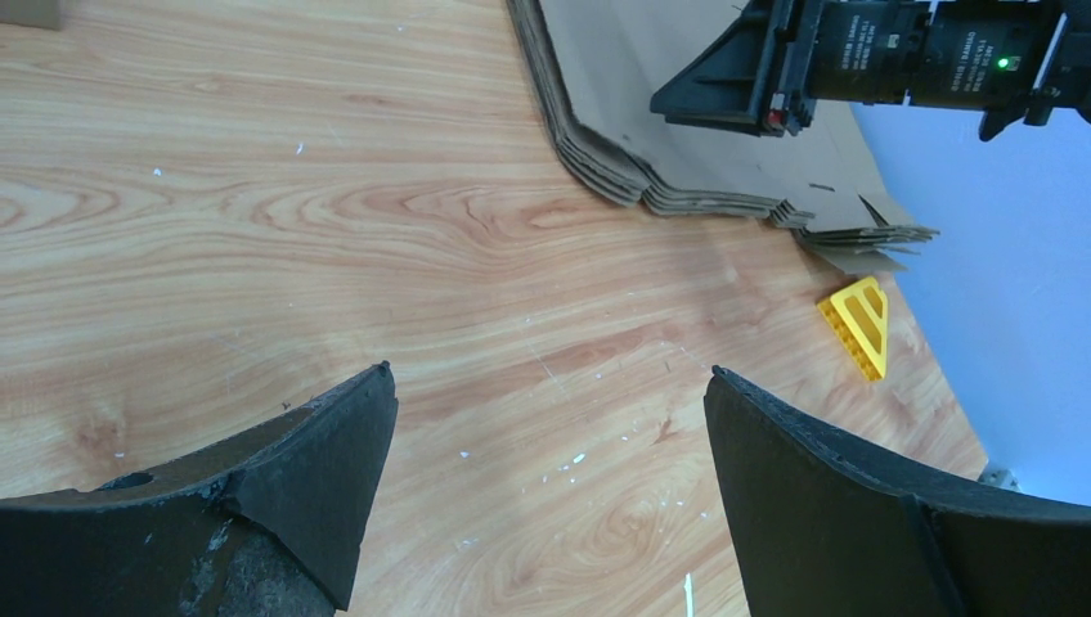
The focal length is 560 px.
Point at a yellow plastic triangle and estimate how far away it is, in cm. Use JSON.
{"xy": [853, 309], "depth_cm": 55.7}
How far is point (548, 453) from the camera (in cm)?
29.8
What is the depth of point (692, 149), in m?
0.476
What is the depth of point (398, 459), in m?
0.250
